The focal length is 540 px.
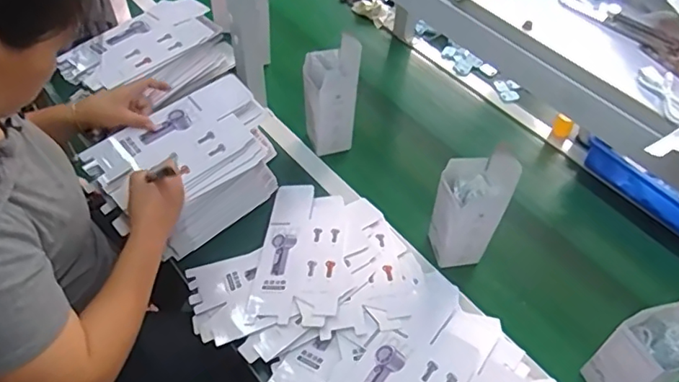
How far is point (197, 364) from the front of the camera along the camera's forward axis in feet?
3.189

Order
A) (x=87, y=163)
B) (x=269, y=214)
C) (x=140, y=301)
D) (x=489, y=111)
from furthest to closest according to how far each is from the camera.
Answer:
(x=489, y=111) > (x=269, y=214) > (x=87, y=163) > (x=140, y=301)

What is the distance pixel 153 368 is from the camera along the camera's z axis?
3.109ft

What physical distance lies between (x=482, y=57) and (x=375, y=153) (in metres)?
0.337

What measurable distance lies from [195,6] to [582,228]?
0.886 meters

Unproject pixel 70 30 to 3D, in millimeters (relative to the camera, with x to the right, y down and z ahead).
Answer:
(-282, -168, 574)

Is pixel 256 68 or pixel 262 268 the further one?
pixel 256 68

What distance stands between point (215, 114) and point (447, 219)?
42.1 cm

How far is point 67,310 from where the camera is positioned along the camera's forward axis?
0.593m

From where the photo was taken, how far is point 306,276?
84.3cm

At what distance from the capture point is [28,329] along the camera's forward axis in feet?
1.886

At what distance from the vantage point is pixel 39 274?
0.597 metres

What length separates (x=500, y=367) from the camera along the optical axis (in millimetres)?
743

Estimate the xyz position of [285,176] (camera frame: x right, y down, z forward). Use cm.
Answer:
(-10.1, -2.6, 101.3)

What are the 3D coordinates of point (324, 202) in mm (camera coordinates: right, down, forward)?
(-26, 20, 971)

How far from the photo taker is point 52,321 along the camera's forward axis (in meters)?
0.585

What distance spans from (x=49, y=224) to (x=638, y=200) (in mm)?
940

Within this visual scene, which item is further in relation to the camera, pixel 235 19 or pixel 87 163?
pixel 235 19

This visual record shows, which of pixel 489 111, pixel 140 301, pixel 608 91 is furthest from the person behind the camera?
pixel 489 111

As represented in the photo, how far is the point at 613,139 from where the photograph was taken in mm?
993

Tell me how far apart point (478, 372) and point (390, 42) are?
814mm

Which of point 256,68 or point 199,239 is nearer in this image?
point 199,239

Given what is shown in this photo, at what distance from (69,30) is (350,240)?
50.6cm
